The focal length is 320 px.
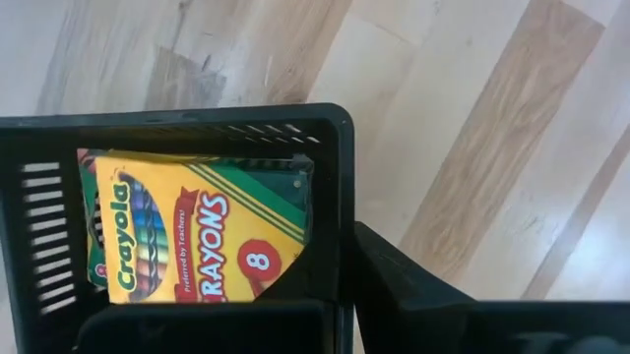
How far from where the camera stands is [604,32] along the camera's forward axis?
0.579 ft

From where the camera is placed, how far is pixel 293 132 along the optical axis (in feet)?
0.39

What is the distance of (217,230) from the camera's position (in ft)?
0.42

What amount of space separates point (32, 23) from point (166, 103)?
7.6 cm

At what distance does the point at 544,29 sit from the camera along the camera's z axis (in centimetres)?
17.5

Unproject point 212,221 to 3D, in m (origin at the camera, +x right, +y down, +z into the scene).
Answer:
(-0.042, 0.017, 0.127)

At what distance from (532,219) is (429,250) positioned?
0.07 metres

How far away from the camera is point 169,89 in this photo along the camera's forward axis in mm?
171

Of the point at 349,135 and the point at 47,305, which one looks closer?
the point at 349,135

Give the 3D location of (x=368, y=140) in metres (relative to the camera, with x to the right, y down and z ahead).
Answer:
(0.029, -0.023, 0.181)

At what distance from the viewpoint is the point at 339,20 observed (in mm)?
169

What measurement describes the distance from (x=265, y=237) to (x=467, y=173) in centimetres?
12.8

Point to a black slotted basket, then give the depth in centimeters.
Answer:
[197,128], 12.3 centimeters

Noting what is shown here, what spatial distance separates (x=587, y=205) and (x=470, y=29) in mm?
130

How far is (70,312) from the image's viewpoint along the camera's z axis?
0.552ft

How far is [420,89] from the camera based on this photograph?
17.7 centimetres

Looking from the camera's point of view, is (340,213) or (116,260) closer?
(340,213)
